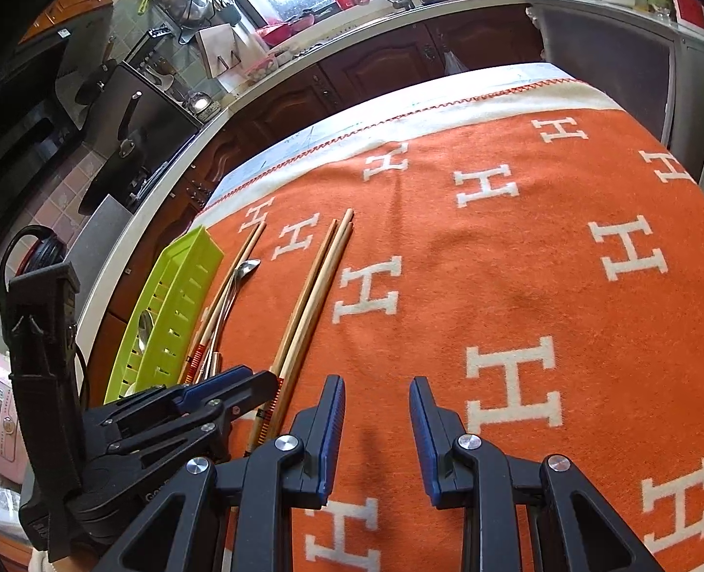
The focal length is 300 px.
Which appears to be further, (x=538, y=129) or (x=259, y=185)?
(x=259, y=185)

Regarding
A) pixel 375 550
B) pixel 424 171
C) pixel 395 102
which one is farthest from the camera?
pixel 395 102

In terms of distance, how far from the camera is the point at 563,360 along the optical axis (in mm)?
115

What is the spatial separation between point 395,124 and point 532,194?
0.209 metres

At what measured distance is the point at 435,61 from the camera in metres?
0.737

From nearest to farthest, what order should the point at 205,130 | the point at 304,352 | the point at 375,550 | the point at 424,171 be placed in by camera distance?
the point at 375,550
the point at 304,352
the point at 424,171
the point at 205,130

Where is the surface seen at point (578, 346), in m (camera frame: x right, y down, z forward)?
(0.110, 0.027, 0.114)

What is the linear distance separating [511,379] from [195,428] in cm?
15.1

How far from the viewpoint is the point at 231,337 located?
24.5cm

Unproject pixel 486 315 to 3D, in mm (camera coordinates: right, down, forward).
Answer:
(72, 15, 149)

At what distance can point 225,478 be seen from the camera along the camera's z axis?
6.5cm

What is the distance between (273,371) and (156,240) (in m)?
0.553

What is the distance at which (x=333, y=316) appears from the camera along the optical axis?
7.89 inches

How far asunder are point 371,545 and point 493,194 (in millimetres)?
230

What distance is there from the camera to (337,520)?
0.121m

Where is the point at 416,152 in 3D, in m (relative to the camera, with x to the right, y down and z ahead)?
(0.060, -0.130, 0.266)

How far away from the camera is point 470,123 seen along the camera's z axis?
25.9 centimetres

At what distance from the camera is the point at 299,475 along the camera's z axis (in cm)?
6.8

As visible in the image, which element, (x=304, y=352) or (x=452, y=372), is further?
(x=304, y=352)

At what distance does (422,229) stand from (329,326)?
93mm

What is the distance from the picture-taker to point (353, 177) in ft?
0.949

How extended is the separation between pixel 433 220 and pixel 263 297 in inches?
5.98

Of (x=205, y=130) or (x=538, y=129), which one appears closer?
(x=538, y=129)
